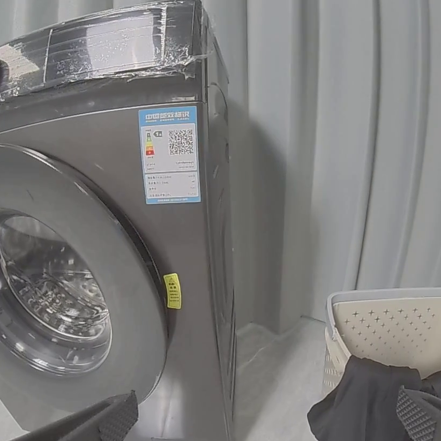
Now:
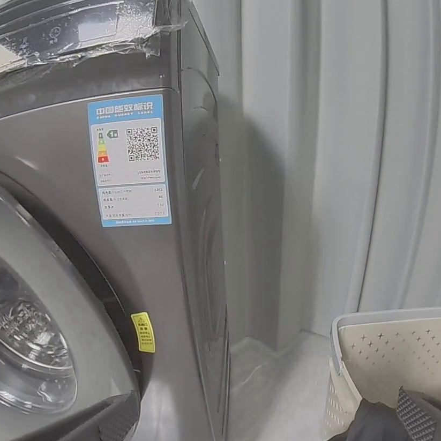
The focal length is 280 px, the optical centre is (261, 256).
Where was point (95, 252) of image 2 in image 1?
[138, 225]
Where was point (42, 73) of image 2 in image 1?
[101, 85]
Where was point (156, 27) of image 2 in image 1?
[193, 56]
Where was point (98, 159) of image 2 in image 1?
[146, 152]
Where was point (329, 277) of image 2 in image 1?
[327, 265]
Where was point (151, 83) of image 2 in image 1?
[188, 97]
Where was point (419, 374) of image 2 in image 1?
[408, 351]
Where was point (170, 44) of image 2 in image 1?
[201, 68]
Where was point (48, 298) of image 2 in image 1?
[95, 262]
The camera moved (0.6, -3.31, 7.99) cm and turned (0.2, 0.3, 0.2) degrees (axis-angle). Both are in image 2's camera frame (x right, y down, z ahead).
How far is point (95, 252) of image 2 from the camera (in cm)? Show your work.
Match in image 1: (138, 225)
Lens distortion: too large to triangulate
Depth by eye ≈ 24.2 cm
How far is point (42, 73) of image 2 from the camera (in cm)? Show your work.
Match in image 1: (101, 85)
Lens distortion: too large to triangulate
Depth by eye ≈ 16.9 cm
